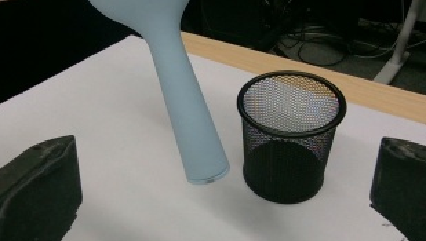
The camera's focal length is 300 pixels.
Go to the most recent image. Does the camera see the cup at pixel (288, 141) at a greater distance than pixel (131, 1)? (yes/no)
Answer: Yes
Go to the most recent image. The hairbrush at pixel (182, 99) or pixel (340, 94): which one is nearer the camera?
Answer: The hairbrush at pixel (182, 99)
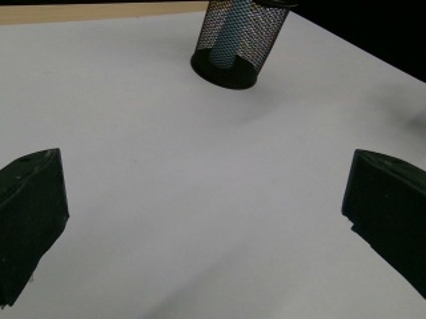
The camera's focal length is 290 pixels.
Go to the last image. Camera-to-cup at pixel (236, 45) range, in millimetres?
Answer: Approx. 294 millimeters
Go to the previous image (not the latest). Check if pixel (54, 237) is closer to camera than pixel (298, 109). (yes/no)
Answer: Yes
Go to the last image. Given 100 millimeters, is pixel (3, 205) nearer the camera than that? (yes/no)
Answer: Yes
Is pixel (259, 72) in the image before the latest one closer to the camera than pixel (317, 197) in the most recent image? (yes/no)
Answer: No
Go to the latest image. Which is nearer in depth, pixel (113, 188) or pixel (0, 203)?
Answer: Pixel (0, 203)
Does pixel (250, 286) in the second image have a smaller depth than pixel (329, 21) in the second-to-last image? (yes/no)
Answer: Yes
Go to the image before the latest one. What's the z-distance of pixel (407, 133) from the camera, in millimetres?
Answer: Approx. 353 millimeters
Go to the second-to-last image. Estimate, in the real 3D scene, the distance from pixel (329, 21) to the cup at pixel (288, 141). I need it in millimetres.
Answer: Approx. 1806 millimeters
